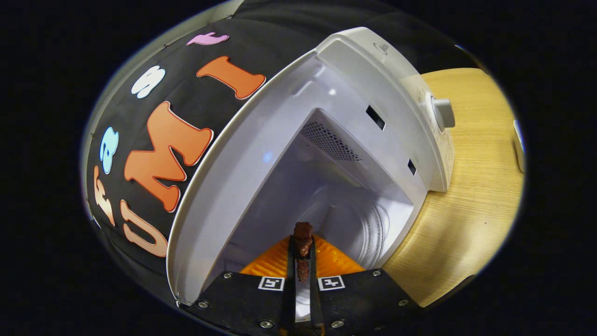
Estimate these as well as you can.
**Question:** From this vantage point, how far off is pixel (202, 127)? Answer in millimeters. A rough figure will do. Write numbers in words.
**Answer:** four hundred thirteen millimetres

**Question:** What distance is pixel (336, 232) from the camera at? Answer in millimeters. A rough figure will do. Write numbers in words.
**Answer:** two hundred thirty-four millimetres

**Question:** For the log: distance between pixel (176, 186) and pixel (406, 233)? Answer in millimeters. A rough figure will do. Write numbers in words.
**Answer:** six hundred thirty-three millimetres

